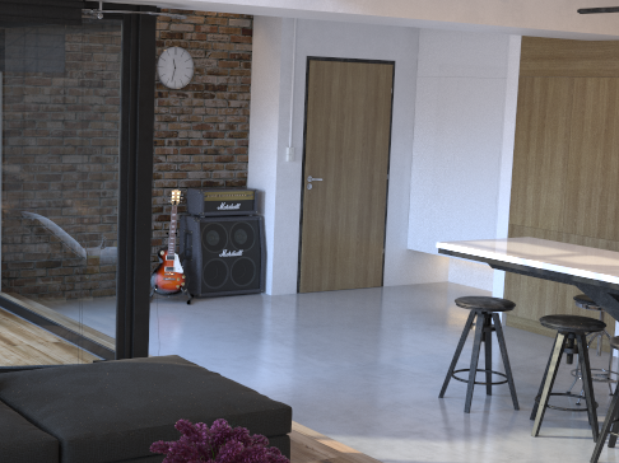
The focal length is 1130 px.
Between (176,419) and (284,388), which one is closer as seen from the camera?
(176,419)

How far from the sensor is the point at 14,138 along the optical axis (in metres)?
6.05

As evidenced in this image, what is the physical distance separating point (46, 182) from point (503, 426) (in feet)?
9.44

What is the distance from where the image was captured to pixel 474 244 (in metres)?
7.10

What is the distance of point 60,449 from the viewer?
13.3 feet

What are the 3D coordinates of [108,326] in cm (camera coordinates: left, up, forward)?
(114, -54, 635)

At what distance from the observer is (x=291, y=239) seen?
1014cm

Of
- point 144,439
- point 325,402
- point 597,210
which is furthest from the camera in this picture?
point 597,210

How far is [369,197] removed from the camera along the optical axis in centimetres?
1059

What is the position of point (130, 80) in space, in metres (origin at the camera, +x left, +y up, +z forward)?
(0.98, 0.83, 6.18)

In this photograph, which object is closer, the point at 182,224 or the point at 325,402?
the point at 325,402

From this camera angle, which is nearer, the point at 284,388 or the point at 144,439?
the point at 144,439

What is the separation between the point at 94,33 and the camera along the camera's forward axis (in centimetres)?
612

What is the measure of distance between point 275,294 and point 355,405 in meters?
3.54

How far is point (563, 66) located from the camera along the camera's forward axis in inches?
338

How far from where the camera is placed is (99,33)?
6129mm

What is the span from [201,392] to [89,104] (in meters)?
2.21

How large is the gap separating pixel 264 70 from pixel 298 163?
879mm

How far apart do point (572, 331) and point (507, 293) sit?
3.02m

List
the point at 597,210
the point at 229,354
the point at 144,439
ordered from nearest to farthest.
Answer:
the point at 144,439 → the point at 229,354 → the point at 597,210

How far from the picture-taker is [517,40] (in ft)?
29.4

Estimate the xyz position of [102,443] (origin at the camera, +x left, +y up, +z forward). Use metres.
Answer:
(0.76, -0.78, 4.09)

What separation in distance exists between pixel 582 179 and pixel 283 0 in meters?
3.34
